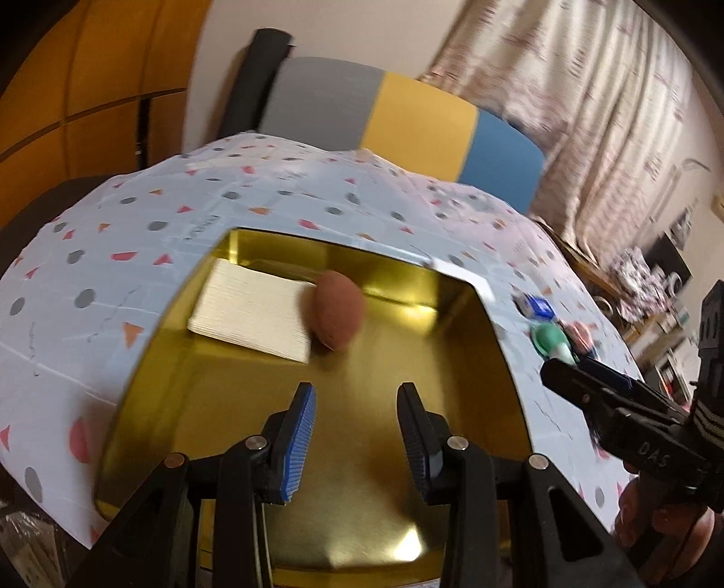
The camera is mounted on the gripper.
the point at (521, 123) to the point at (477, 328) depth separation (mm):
554
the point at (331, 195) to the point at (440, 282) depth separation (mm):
198
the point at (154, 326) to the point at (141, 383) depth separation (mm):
74
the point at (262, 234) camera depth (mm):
269
